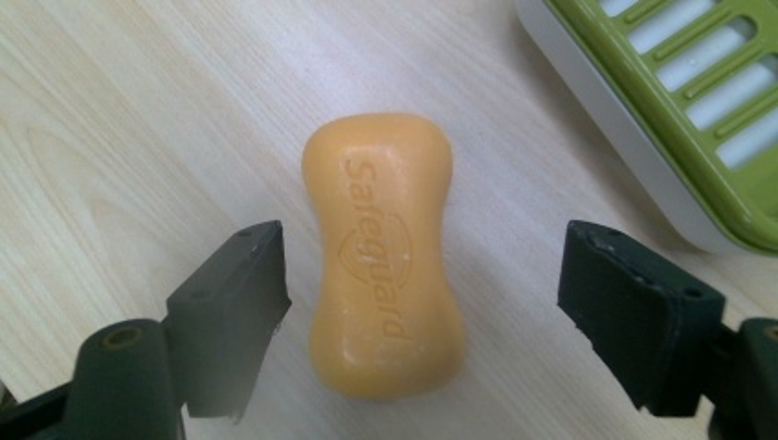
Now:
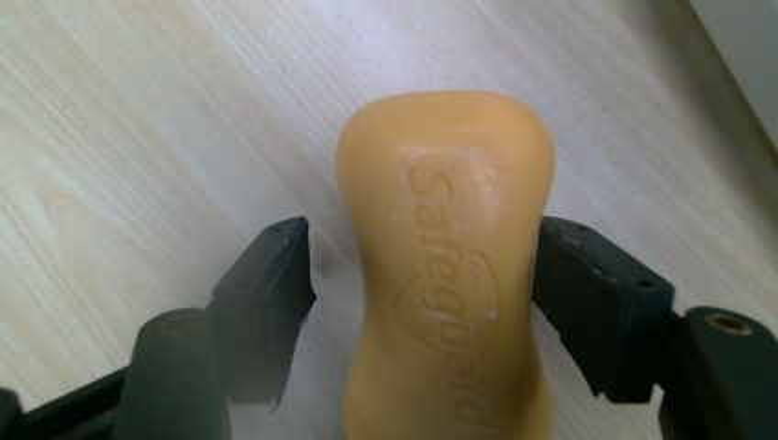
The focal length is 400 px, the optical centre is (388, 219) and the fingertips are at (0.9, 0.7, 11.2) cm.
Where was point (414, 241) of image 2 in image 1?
[350, 208]
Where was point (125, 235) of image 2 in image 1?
[149, 230]
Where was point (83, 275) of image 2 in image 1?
[116, 262]
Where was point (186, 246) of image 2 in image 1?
[195, 237]
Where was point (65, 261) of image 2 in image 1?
[104, 252]
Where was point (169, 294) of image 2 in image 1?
[181, 274]
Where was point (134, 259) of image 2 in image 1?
[156, 248]
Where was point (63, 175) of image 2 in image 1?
[106, 188]
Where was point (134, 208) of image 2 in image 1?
[158, 211]
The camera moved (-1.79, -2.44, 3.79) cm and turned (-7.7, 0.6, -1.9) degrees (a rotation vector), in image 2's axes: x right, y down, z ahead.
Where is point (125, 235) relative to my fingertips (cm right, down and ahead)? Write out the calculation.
Match in image 1: (149, 230)
Lens distortion: small
Corrected for the turn = (149, 230) rotated by (7.7, -0.6, 1.9) degrees = (142, 168)
Disparity in y = 168 − 235 = -67 px
Pixels from centre = 168 − 219 = -51 px
Depth = (focal length × move down − pixels from centre × move ahead) / disparity = (400 × (-2.44) − (-51) × 3.79) / (-67) = (-976 − (-193.29)) / (-67) = -782.71 / (-67) = 11.7 cm
Right of the camera = (x − centre x) × depth / focal length = (125 − 388) × 11.7 / 400 = -7.7 cm
Down from the camera = (y − centre y) × depth / focal length = (235 − 219) × 11.7 / 400 = 0.5 cm
From the fingertips = (right, down, depth) − fingertips = (-7.7, 0.5, 11.7) − (0.9, 0.7, 11.2) = (-8.6, -0.2, 0.5) cm
If I closed now, would that point be between the fingertips? no
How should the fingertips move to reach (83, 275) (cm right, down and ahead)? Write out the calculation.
Match in image 1: (116, 262)
Lens distortion: small
Corrected for the turn = (116, 262) rotated by (7.7, -0.6, 1.9) degrees = (111, 199)
Disparity in y = 199 − 275 = -76 px
Pixels from centre = 199 − 219 = -20 px
Depth = (focal length × move down − pixels from centre × move ahead) / disparity = (400 × (-2.44) − (-20) × 3.79) / (-76) = (-976 − (-75.8)) / (-76) = -900.2 / (-76) = 11.8 cm
Right of the camera = (x − centre x) × depth / focal length = (83 − 388) × 11.8 / 400 = -9.0 cm
Down from the camera = (y − centre y) × depth / focal length = (275 − 219) × 11.8 / 400 = 1.7 cm
From the fingertips = (right, down, depth) − fingertips = (-9.0, 1.7, 11.8) − (0.9, 0.7, 11.2) = (-9.9, 1.0, 0.6) cm
If I closed now, would that point be between the fingertips? no
